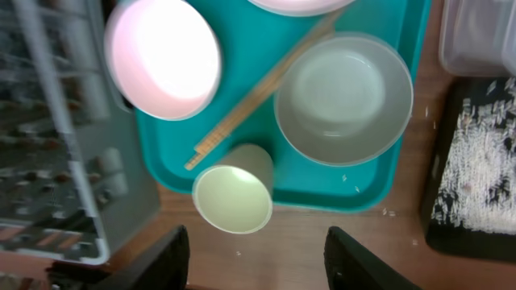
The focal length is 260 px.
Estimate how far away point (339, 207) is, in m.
0.310
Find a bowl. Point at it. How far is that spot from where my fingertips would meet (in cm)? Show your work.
Where the fingertips would meet: pixel (255, 239), depth ≈ 9.5 cm
Bowl: pixel (343, 103), depth ≈ 27.9 cm
Ahead = object depth - fingertip depth = 27.9 - 9.5 = 18.4 cm
Right of the fingertips ≈ 9.3 cm
Down from the fingertips ≈ -7.8 cm
Straight-line distance = √(ahead² + right² + down²) = √(18.4² + 9.3² + (-7.8)²) = 22.0 cm
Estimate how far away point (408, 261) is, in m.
0.334
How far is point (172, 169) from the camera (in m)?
0.357
